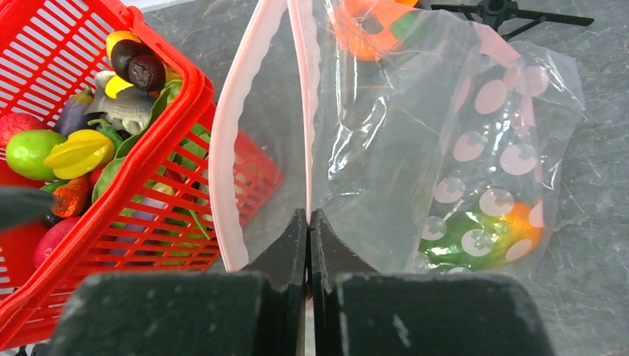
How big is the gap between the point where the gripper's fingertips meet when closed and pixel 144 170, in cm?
16.3

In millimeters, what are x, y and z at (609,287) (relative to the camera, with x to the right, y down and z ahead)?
(279, 102, 299)

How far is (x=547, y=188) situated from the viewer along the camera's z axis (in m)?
0.340

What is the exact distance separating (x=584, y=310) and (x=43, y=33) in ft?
2.524

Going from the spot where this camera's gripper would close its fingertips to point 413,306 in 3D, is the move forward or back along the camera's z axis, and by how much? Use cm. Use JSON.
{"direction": "back", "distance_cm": 11.7}

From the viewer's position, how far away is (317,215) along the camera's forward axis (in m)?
0.133

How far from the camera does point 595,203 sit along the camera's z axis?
1.058 ft

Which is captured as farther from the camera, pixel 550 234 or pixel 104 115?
pixel 104 115

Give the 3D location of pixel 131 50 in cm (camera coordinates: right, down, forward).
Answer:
(-26.2, -18.6, 45.9)

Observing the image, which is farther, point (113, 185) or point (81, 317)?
point (113, 185)

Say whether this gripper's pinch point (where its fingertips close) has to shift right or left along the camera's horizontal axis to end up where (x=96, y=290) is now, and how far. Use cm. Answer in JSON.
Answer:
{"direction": "left", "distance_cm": 2.1}

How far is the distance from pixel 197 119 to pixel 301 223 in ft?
0.567

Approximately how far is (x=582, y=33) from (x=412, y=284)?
49.7 cm

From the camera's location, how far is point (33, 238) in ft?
1.289

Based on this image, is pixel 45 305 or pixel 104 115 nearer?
pixel 45 305

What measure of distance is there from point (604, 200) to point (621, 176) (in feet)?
0.097

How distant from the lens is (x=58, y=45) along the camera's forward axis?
0.500 m

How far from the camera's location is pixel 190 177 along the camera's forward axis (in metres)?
0.305

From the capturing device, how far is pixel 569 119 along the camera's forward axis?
13.76 inches

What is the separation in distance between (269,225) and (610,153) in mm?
398

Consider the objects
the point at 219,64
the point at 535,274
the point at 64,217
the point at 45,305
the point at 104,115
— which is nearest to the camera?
the point at 45,305

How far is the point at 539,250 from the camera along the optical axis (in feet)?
1.069

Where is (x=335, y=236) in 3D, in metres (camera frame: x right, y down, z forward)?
(0.008, 0.019, 0.108)

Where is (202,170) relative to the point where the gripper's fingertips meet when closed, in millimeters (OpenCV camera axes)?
(-106, -25, 162)

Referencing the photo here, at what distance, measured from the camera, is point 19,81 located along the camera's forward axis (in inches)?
19.91

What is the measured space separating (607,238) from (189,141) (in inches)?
16.35

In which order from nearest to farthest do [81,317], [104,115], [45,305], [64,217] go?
[81,317] < [45,305] < [64,217] < [104,115]
